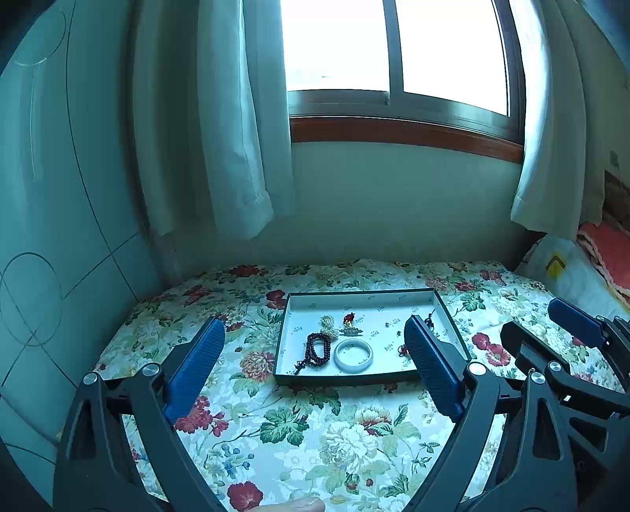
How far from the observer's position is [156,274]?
733mm

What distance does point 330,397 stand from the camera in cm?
33.1

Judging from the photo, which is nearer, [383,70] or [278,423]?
[278,423]

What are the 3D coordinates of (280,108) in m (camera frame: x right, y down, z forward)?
(-0.082, -0.345, 0.498)

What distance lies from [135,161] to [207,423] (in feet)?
2.464

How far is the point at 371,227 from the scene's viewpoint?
2.390ft

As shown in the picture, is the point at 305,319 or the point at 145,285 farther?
the point at 145,285

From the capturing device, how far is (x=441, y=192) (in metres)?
0.670

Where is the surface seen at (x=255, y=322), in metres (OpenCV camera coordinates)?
(-0.126, 0.145, 0.490)

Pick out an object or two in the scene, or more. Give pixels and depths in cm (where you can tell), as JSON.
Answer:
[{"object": "white bangle", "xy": [353, 355]}, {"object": "tray", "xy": [284, 335], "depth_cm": 43.1}, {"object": "dark bead bracelet", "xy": [317, 349]}]

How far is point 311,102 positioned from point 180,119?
416mm

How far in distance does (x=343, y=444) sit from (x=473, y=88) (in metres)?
1.081

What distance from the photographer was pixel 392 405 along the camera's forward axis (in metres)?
0.307

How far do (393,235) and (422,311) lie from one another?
312 millimetres

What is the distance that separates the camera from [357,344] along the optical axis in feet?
1.392

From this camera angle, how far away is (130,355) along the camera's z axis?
1.225 feet

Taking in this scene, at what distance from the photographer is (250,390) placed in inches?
13.52
